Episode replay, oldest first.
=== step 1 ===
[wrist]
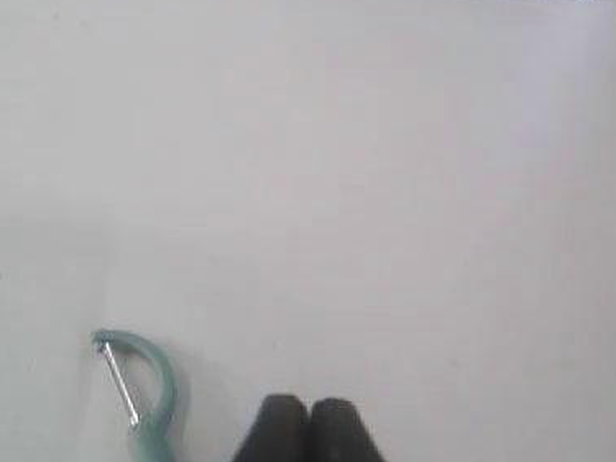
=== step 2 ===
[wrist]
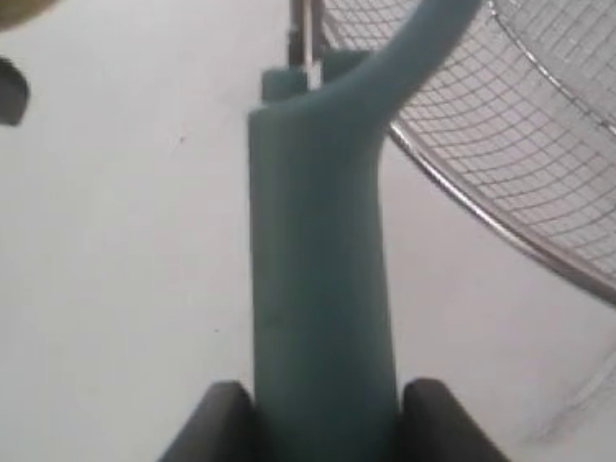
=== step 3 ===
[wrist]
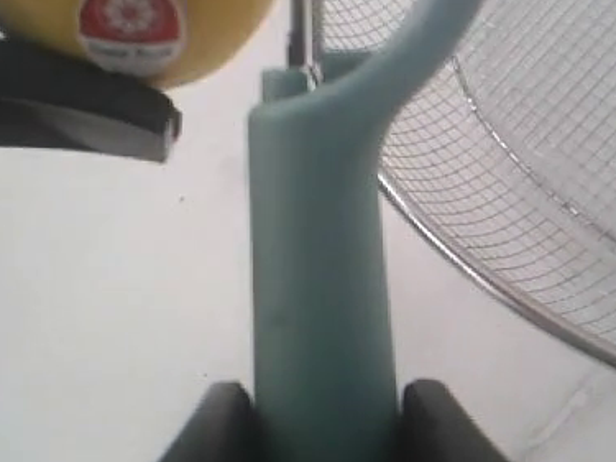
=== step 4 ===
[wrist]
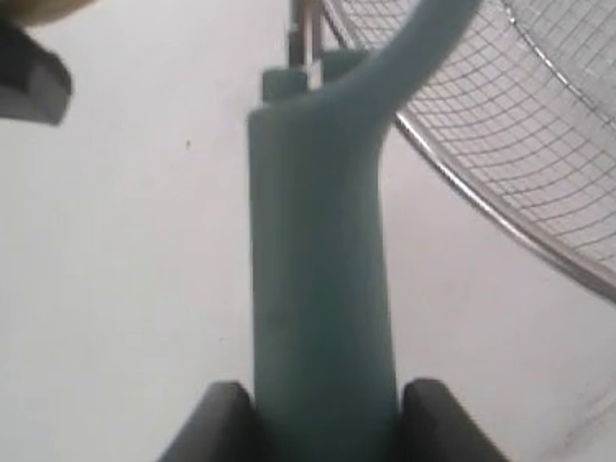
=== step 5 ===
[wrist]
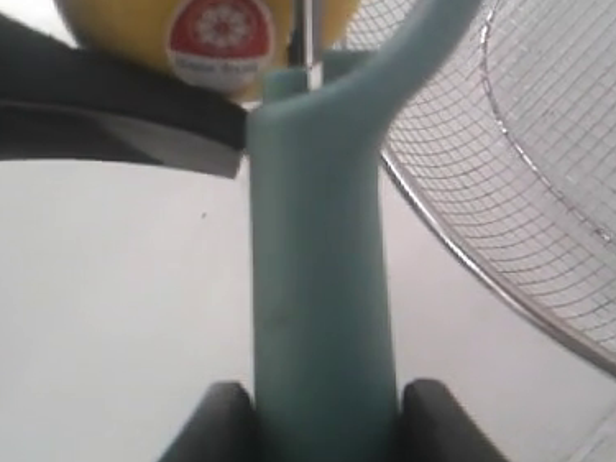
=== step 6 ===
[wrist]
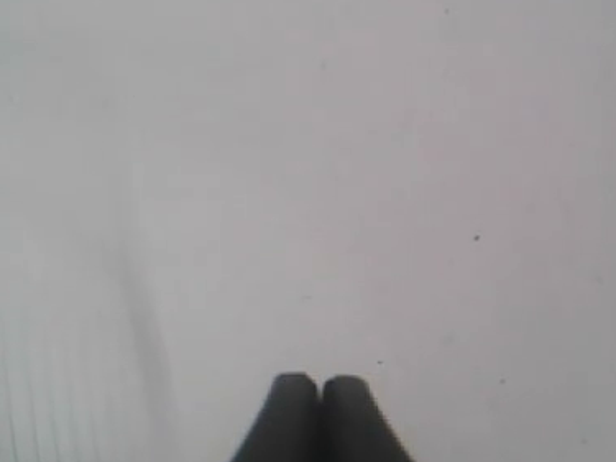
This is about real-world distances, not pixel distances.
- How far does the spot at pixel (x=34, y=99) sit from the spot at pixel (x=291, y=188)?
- 83 mm
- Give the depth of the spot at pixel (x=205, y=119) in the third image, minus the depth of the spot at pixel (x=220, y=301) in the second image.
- 69 mm
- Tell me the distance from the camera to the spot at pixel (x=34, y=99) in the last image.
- 247 mm
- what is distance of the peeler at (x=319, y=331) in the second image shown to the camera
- 104 mm
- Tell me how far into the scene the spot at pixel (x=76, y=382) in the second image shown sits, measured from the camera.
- 363 mm
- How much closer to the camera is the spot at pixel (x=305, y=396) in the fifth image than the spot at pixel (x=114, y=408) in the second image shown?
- 246 mm
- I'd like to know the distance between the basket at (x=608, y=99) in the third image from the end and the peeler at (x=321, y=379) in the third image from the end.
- 197 mm
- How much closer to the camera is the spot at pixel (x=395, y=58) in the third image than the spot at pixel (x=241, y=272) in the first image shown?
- 357 mm
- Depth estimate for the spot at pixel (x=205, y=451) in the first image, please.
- 407 mm
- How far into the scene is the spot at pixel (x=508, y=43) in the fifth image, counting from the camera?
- 343 mm
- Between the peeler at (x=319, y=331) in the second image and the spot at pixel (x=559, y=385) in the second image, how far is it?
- 171 mm
